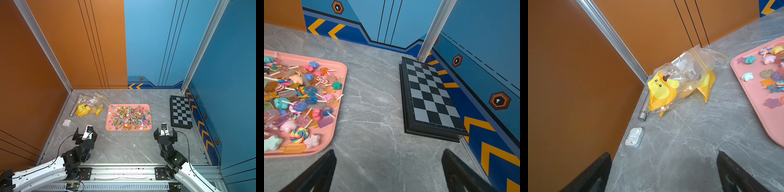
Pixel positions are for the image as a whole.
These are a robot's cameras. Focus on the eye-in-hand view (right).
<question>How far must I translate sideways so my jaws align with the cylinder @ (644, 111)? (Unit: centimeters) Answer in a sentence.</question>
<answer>The TCP must translate sideways to align with the cylinder @ (644, 111), by 7.2cm left.</answer>
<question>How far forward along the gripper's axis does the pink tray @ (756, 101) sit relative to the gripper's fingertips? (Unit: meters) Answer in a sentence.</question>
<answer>Only counting the approach direction, the pink tray @ (756, 101) is forward of the fingertip plane by 0.130m.</answer>
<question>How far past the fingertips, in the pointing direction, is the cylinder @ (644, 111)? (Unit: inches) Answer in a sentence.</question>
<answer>The forward distance from the fingertips along the gripper's pointing direction to the cylinder @ (644, 111) is 10.3in.</answer>
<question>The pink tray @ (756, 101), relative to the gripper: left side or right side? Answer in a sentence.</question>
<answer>In this image, the pink tray @ (756, 101) sits on the gripper's right.</answer>
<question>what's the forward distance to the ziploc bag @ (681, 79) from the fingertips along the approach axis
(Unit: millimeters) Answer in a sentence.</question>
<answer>To be level with the ziploc bag @ (681, 79), the gripper must still advance 232mm.</answer>
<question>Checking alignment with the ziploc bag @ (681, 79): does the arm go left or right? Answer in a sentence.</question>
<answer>In this image, the ziploc bag @ (681, 79) sits on the gripper's right.</answer>
